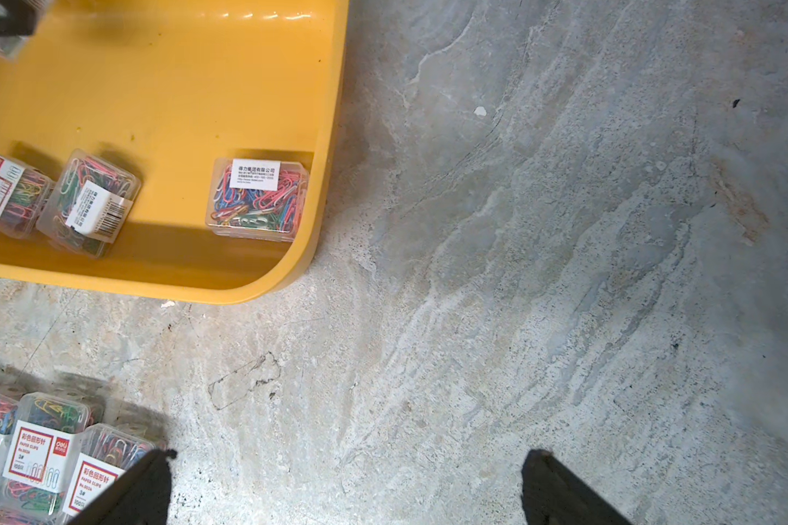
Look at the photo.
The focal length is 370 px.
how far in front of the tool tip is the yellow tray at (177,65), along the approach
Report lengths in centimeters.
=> In the pointing direction, the distance still to close between the jaws and the yellow tray at (177,65) is 29.2 centimeters.
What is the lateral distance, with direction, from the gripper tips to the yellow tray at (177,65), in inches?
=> To be in line with the yellow tray at (177,65), the fingertips should slide 5.7 inches left.
